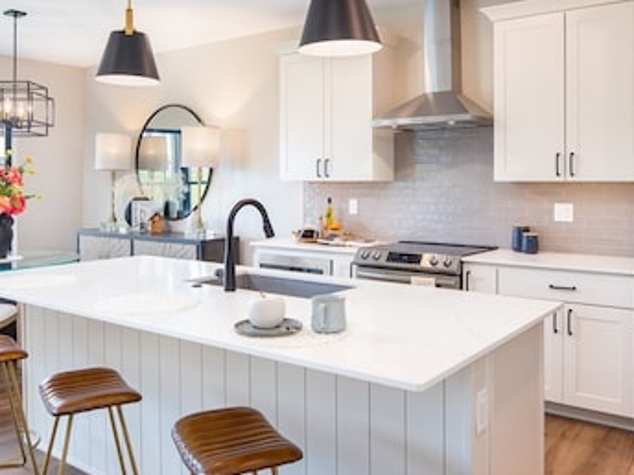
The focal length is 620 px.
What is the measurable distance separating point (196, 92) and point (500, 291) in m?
3.58

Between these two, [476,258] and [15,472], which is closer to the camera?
[15,472]

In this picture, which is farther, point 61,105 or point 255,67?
point 61,105

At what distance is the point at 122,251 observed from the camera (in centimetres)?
578

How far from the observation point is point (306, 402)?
2165 millimetres

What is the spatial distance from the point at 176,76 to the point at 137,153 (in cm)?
92

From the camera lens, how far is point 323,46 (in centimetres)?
219

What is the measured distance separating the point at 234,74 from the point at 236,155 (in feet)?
2.39

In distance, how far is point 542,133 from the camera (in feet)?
12.1

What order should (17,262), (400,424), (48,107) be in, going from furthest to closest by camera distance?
(48,107) → (17,262) → (400,424)

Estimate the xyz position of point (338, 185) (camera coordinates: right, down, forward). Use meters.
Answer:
(0.17, -0.42, 4.96)

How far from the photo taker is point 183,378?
8.32 ft

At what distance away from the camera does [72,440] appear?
3.09 m

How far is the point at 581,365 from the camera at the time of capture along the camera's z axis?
11.2 ft

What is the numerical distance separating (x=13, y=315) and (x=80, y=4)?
229 cm

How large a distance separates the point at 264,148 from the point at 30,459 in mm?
3061

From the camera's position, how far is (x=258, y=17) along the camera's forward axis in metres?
4.86

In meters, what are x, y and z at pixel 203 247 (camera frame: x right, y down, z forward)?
(-0.93, 0.08, 5.18)

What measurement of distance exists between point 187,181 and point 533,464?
4400mm

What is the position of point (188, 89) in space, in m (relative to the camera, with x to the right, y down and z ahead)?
(-1.22, -1.42, 5.91)

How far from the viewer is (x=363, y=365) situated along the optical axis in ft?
5.06

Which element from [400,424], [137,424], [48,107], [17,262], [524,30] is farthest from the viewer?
[48,107]
